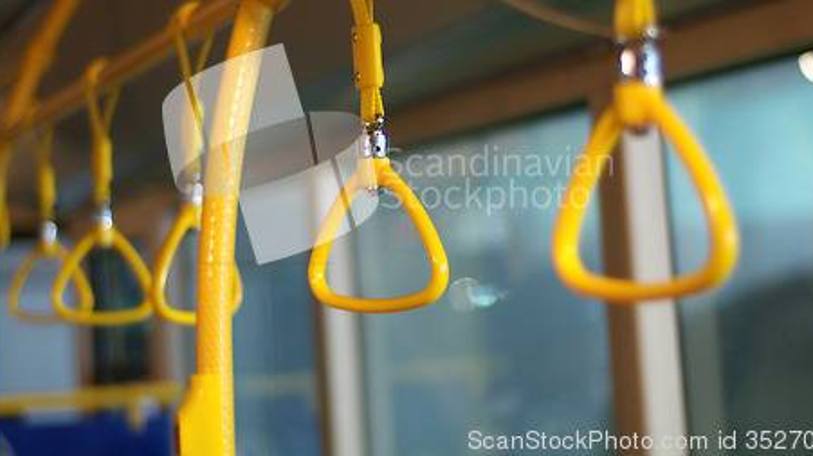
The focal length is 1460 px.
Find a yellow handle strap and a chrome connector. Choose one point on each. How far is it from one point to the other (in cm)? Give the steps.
Yellow handle strap: pixel (103, 226), depth: about 187.0 cm
Chrome connector: pixel (374, 148), depth: about 128.1 cm
Offset across the image: about 36.2 cm
Depth offset = 187.0 - 128.1 = 58.9 cm
Distance = sqrt(offset across the image^2 + depth offset^2) = sqrt(36.2^2 + 58.9^2) = 69.1 cm
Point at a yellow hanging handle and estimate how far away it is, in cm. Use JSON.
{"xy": [374, 137], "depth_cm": 128.7}
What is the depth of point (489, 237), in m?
2.107
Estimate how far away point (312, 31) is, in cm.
199.9
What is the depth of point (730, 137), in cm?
196.3
